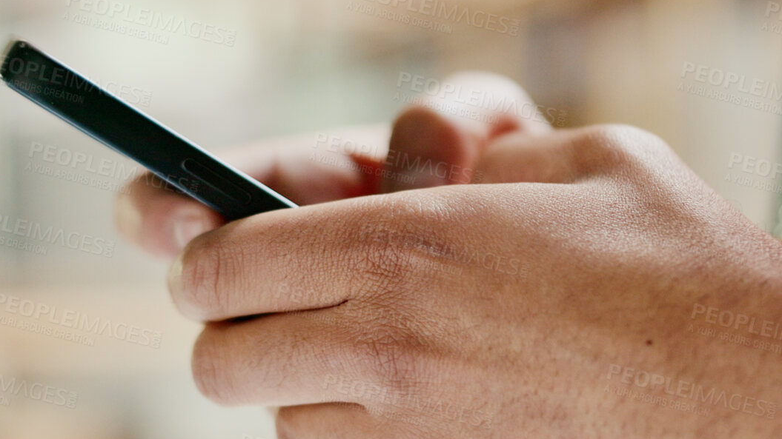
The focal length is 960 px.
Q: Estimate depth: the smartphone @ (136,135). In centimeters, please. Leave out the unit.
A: 22.6
